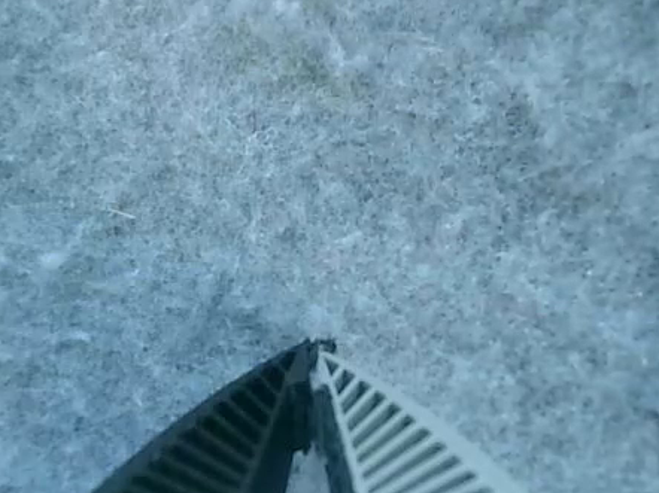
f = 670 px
Question: The spot at pixel column 15, row 209 — depth?
Answer: The depth is 13.8 centimetres.

Question: How far does the camera sit from the grey carpet located at column 304, row 100?
Answer: Looks like 13.8 centimetres.

Question: how far apart the spot at pixel column 15, row 209 and the grey carpet located at column 304, row 100
Answer: It comes to 6.3 centimetres.

